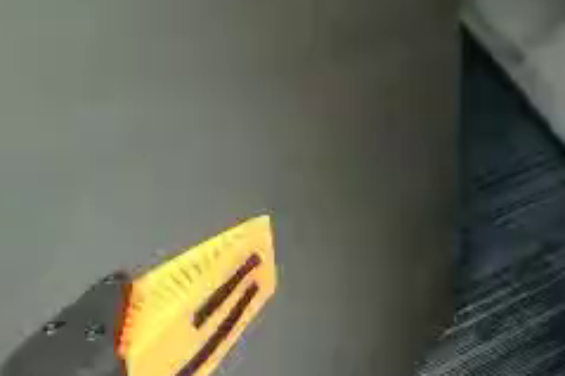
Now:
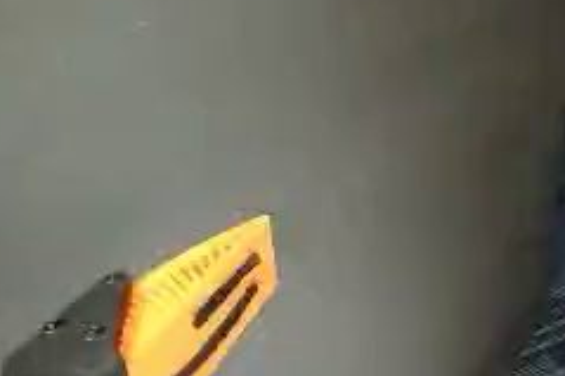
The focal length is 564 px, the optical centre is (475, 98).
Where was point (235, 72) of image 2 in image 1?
[80, 33]
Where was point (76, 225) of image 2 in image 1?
out of view
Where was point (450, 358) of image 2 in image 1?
[362, 333]
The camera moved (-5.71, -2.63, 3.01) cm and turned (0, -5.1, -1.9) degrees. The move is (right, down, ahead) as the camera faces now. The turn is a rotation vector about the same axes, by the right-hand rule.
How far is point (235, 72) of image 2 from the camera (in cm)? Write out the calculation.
Same point in image 1: (80, 33)
Lens distortion: small
Corrected for the turn = (80, 33) rotated by (0, 5.1, 1.9) degrees = (153, 25)
Parallax in x = 153 − 235 = -82 px
Pixels from centre = 153 − 475 = -322 px
Depth = (focal length × move right − pixels from centre × move ahead) ÷ parallax = (564 × (-5.71) − (-322) × 3.01) ÷ (-82) = (-3220.44 − (-969.22)) ÷ (-82) = -2251.22 ÷ (-82) = 27.5 cm
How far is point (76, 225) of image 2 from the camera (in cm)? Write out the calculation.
Same point in image 1: out of view, so can't triangulate
Estimated depth ≈ 24.5 cm
